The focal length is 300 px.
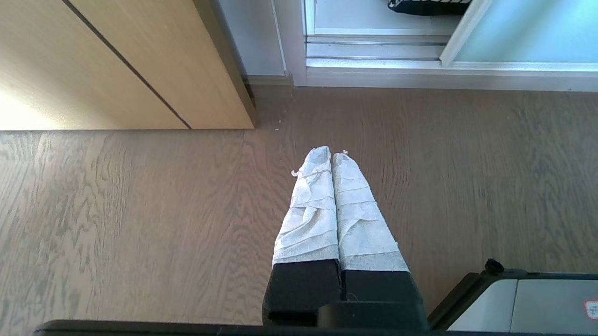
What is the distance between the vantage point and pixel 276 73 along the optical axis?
69.6 centimetres

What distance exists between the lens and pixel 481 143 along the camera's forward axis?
0.704m

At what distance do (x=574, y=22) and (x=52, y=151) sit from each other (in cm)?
114.1

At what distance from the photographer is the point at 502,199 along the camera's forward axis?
663mm

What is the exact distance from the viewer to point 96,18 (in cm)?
38.8

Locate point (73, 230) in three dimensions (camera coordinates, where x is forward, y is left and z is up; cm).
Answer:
(68.3, 51.1, -13.1)

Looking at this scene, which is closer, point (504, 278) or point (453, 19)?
point (504, 278)

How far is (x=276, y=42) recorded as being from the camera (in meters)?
0.597

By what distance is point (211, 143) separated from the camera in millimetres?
729

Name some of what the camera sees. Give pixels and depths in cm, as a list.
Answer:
- tan wooden door (116, 60): 46.7 cm

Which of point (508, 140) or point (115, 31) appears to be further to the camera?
point (508, 140)

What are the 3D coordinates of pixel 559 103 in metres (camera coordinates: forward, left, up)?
(0.723, -0.621, 0.165)

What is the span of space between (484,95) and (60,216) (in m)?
1.040

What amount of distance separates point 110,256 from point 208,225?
0.221m

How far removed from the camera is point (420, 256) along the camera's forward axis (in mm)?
636

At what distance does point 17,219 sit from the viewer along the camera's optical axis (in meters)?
0.695

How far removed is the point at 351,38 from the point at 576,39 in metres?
0.443
